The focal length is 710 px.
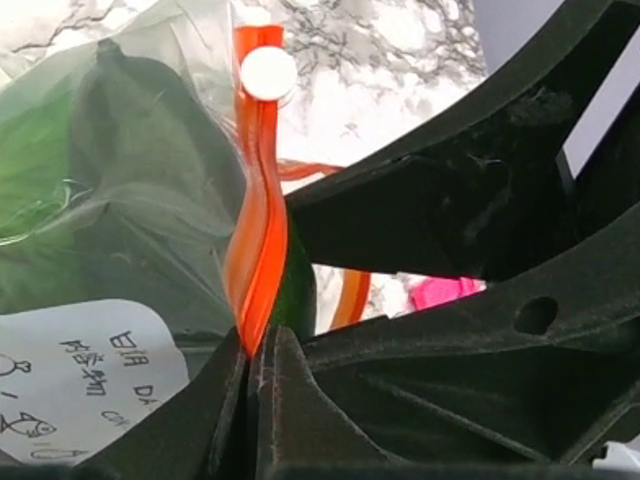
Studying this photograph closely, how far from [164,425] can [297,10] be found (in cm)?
48.3

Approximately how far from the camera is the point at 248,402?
0.104 metres

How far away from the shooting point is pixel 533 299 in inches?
5.64

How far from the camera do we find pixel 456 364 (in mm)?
161

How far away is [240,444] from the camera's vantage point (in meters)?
0.084

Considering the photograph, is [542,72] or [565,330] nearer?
[565,330]

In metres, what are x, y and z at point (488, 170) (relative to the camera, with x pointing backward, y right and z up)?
(-0.200, 0.047, 0.019)

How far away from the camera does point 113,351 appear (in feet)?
0.525

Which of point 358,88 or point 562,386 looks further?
point 358,88

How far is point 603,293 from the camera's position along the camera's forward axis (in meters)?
0.132

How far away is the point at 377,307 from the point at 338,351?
41.2 centimetres

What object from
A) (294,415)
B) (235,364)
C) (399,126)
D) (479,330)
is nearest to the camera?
(294,415)

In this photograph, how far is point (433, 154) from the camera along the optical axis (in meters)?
0.197

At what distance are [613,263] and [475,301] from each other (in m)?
0.031

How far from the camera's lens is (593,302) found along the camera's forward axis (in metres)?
0.133

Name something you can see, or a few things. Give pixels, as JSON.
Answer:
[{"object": "orange-red zipper", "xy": [257, 227]}]

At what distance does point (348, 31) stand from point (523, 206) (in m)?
0.401

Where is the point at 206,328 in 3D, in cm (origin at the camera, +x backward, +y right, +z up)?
(-15.5, -2.5, -2.0)
